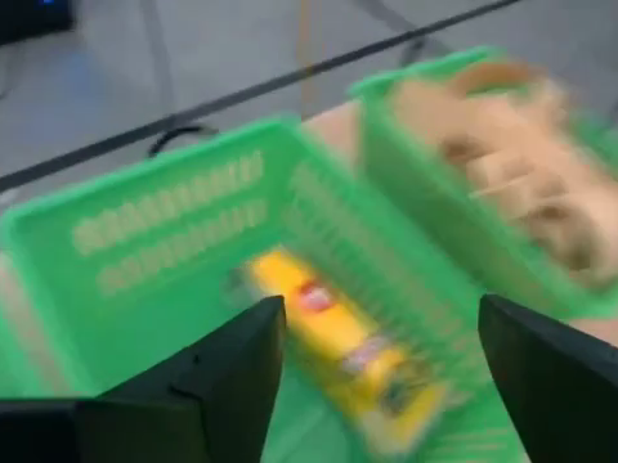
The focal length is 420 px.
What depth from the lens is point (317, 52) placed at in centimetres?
207.3

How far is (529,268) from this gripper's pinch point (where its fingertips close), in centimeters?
9.0

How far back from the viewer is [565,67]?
7.686 feet

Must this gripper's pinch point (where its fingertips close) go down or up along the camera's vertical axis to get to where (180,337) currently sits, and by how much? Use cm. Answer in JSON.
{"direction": "down", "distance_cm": 2.6}

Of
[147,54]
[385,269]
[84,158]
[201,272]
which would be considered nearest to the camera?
[385,269]

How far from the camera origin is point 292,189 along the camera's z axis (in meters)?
0.200

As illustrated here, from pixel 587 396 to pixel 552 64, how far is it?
286.5 cm

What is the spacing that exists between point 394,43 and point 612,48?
1.599 metres

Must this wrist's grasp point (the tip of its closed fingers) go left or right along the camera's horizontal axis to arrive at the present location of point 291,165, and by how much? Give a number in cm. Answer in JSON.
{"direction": "left", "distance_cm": 2.7}

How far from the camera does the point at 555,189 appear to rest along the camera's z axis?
0.593 ft

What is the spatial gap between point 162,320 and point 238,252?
0.049m

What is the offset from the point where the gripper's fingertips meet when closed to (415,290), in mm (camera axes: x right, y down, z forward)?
(21, 3, 51)

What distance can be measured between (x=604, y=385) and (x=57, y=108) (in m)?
1.869

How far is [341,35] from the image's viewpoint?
2.207m

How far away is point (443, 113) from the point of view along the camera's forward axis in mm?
207

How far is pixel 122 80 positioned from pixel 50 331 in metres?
1.867

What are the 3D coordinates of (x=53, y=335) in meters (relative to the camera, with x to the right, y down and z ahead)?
(-0.068, 0.028, 0.116)

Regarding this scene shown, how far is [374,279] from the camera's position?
17.6 cm

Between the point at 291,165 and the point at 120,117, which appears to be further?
the point at 120,117

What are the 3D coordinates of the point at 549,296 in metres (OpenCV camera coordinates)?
(0.099, 0.027, 0.163)

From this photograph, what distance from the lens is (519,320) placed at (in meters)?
0.082

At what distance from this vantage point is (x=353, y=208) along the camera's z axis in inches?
6.71

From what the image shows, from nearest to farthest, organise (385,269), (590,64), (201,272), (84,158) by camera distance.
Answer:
(385,269) → (201,272) → (84,158) → (590,64)

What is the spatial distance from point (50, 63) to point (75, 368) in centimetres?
201.7

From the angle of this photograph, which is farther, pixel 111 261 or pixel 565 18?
pixel 565 18

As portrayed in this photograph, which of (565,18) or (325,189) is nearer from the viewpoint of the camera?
(325,189)

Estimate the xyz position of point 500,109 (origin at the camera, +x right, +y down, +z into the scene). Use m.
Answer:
(0.099, -0.063, 0.207)
